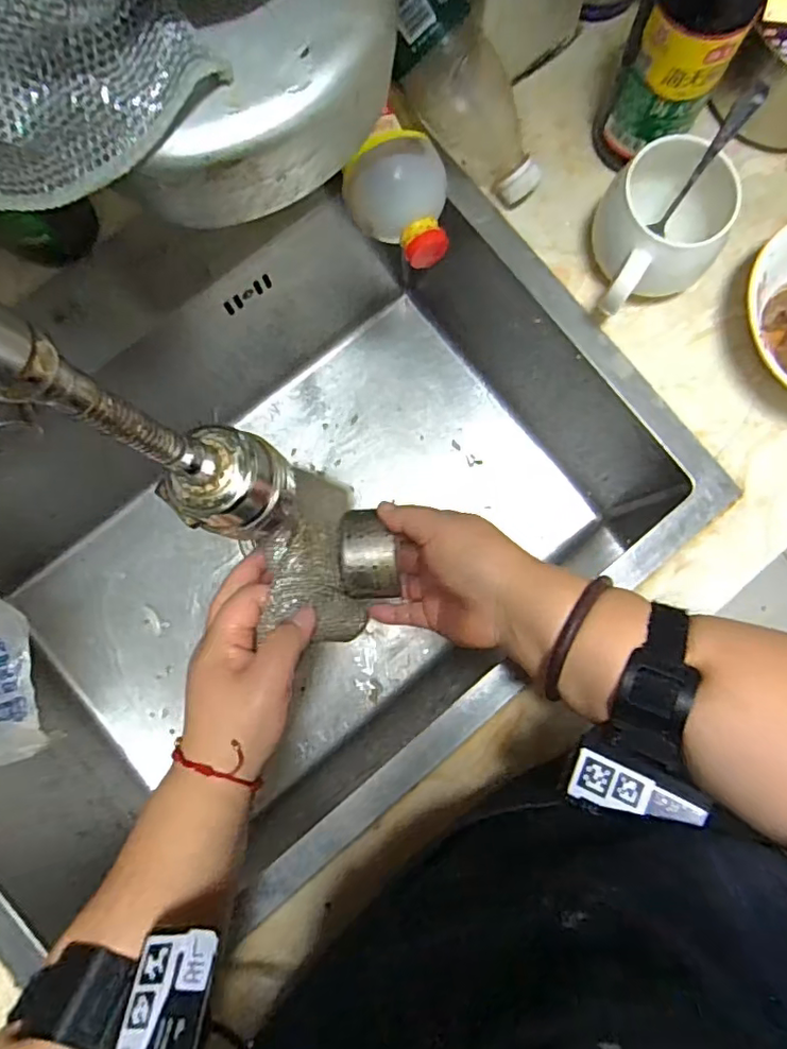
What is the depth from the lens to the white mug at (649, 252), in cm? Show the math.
Edge pixels: (723, 153), (603, 314)
Actual size parallel to the image plane ≈ 14.4 cm
Size in the image = √((723 - 603)² + (314 - 153)²) = 201 px
Focal length ≈ 610 px
Distance from the camera = focal length · actual size / size in the image = 610 · 14.4 / 201 = 43.7 cm
